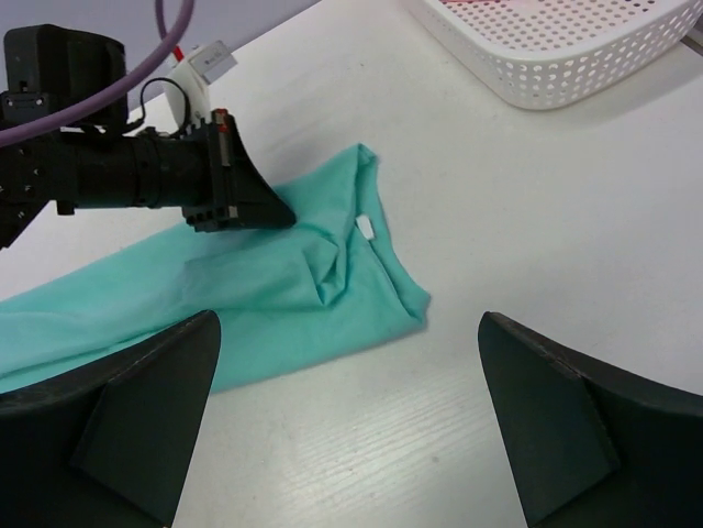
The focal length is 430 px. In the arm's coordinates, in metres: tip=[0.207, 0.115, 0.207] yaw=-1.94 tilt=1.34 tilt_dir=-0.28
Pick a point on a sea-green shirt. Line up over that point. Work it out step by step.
Sea-green shirt: at (275, 303)
Where the gripper would land: (439, 402)
Error right in the picture: about -0.143 m
Error up in the picture: about 0.096 m
Picture right, in the arm's axes = (cos(yaw), sin(yaw)) = (cos(-1.94), sin(-1.94)) = (-0.361, -0.933)
Picture up, in the arm's axes = (-sin(yaw), cos(yaw)) = (0.933, -0.361)
Move = error right * picture right + error up * picture up = -0.143 * (-0.361, -0.933) + 0.096 * (0.933, -0.361) = (0.141, 0.099) m
Target = tip + move = (0.207, 0.115) + (0.141, 0.099) = (0.348, 0.214) m
Length of the move = sqrt(0.141^2 + 0.099^2) = 0.172 m
Lined up before the move (within 0.02 m)? 0.172 >= 0.02, so no
